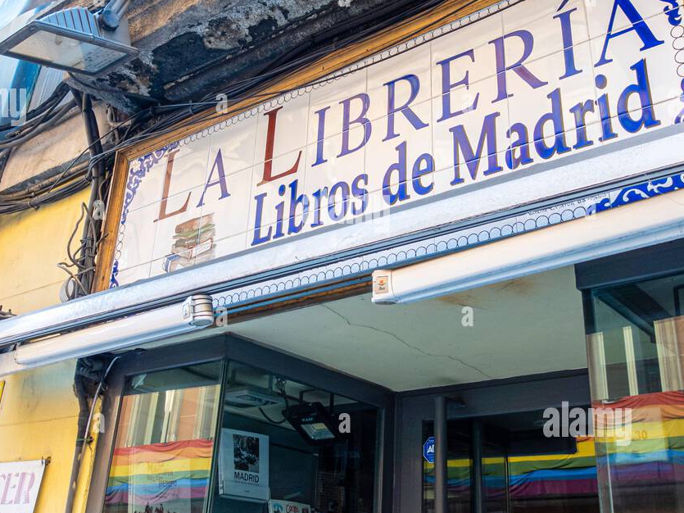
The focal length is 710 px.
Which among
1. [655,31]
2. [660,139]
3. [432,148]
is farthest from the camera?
[432,148]

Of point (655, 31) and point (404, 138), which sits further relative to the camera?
point (404, 138)

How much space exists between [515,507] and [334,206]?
2.43m

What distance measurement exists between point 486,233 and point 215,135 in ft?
7.94

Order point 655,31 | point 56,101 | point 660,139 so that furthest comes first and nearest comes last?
point 56,101, point 655,31, point 660,139

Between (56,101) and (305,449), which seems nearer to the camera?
(305,449)

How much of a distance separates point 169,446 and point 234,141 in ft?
6.16

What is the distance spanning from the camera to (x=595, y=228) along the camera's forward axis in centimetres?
245

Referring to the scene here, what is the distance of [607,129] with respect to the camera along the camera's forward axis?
9.56 ft

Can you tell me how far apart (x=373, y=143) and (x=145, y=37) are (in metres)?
1.71

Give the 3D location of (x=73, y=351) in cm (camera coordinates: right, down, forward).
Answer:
(-149, 52, 395)

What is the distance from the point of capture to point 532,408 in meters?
4.32

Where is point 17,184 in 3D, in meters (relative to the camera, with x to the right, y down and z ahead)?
(-2.62, -0.58, 5.73)

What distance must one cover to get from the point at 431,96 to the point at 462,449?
228 cm

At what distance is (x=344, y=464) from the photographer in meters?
4.63

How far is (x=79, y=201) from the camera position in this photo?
518cm

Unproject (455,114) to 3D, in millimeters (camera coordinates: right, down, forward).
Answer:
(554, -697, 3469)

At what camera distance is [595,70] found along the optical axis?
305cm

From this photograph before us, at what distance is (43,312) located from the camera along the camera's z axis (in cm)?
418

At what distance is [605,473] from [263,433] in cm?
221

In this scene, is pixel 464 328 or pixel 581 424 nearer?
pixel 464 328

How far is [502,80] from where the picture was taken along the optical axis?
3.36 meters

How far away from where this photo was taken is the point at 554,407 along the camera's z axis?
14.0ft
